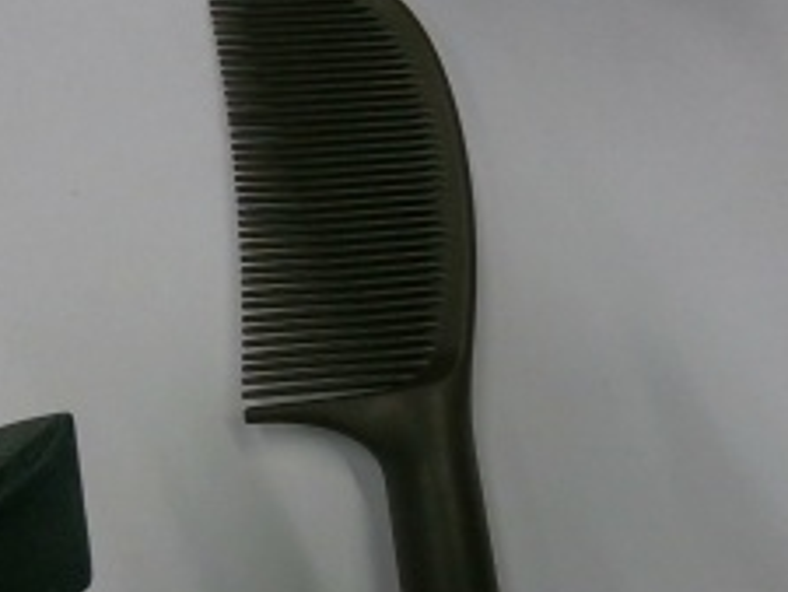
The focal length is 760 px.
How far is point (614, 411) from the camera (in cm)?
17.1
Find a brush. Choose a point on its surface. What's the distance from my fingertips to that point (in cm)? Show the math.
Where the fingertips would meet: pixel (440, 439), depth ~ 11.2 cm
Brush: pixel (341, 120), depth ~ 16.7 cm
Ahead = object depth - fingertip depth = 16.7 - 11.2 = 5.5 cm
Right of the fingertips ~ -1.7 cm
Down from the fingertips ~ -6.7 cm
Distance = sqrt(ahead**2 + right**2 + down**2) = sqrt(5.5**2 + (-1.7)**2 + (-6.7)**2) = 8.8 cm
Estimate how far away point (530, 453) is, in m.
0.17
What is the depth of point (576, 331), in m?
0.17
